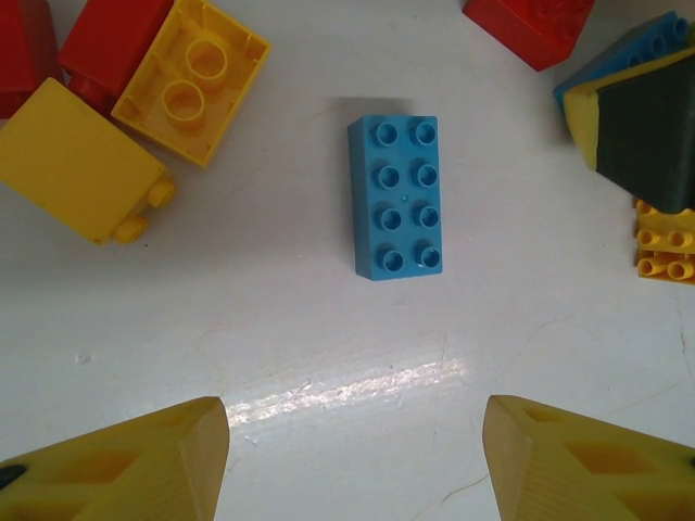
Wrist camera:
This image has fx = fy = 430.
Q1. Scanning the image from left to right, is the tall red plastic brick near (112, 35) passed before the blue brick near (394, 149)?
a: yes
b: no
A1. a

Q2. If this image were mirrored left-to-right, would the blue brick near (394, 149) then be to the right or left of the tall red plastic brick near (112, 35)?
a: left
b: right
A2. a

Q3. If something struck the plain yellow plastic brick near (185, 94) on its left as seen in the photo, would the plain yellow plastic brick near (185, 94) move toward the middle or the edge of the frame?
a: the middle
b: the edge
A3. a

